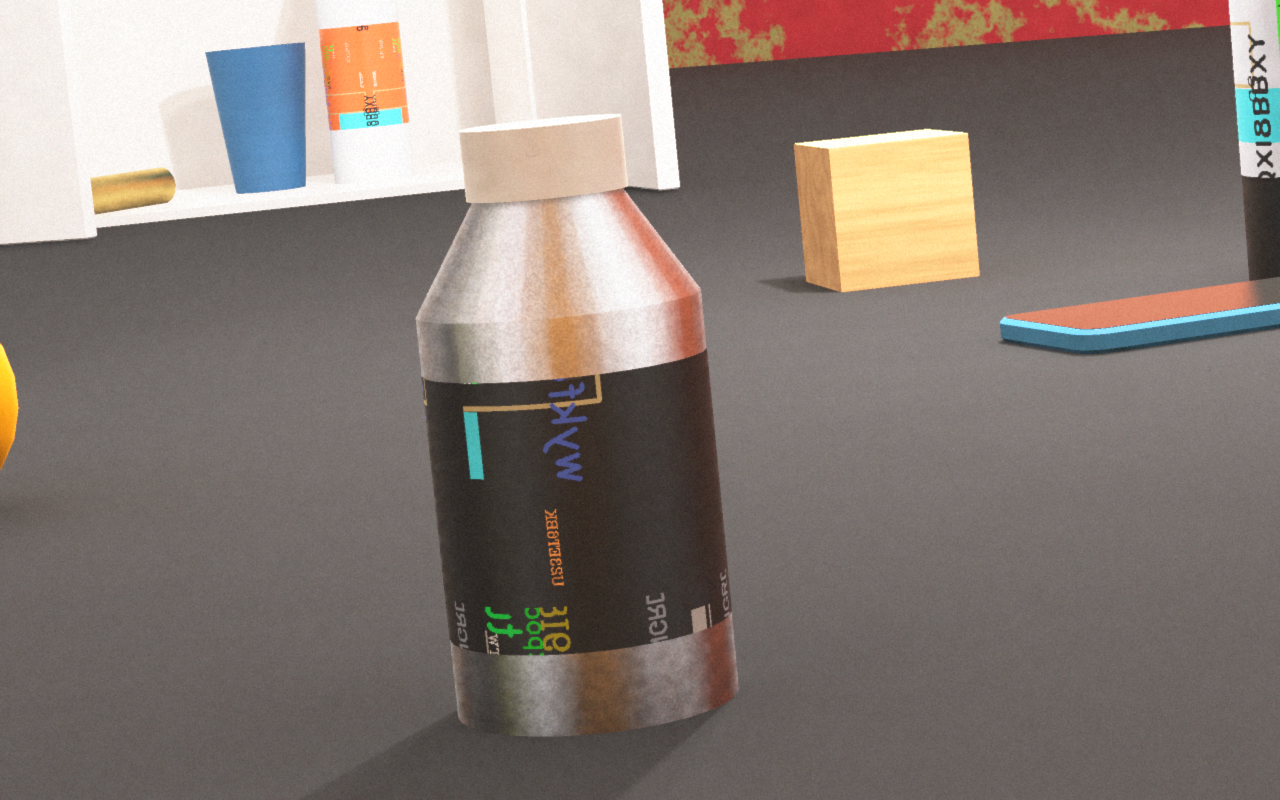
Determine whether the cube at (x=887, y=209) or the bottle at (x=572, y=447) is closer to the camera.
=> The bottle.
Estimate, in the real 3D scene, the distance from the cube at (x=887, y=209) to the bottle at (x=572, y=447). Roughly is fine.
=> Roughly 0.74 m.
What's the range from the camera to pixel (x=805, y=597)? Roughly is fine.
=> Roughly 0.67 m.
